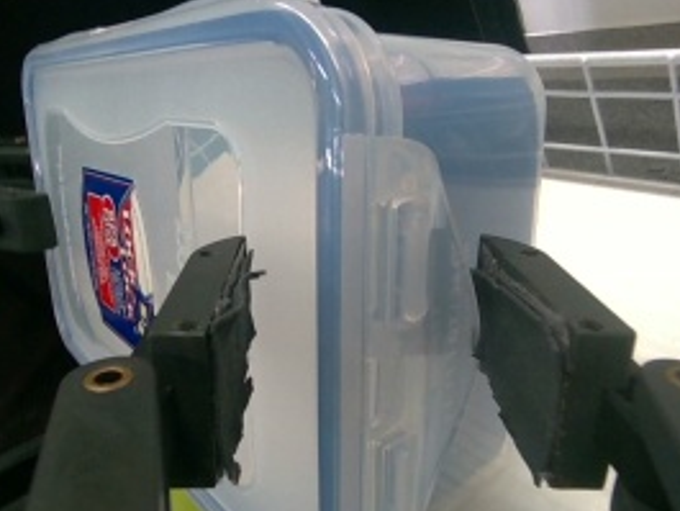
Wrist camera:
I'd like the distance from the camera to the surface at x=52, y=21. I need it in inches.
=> 42.0 in
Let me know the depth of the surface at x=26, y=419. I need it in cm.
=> 120.6 cm
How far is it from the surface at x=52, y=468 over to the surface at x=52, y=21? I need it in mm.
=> 1249 mm
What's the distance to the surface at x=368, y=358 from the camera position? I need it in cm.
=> 9.6 cm
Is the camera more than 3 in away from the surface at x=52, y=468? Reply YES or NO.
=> NO
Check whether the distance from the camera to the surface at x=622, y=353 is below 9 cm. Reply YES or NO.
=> YES
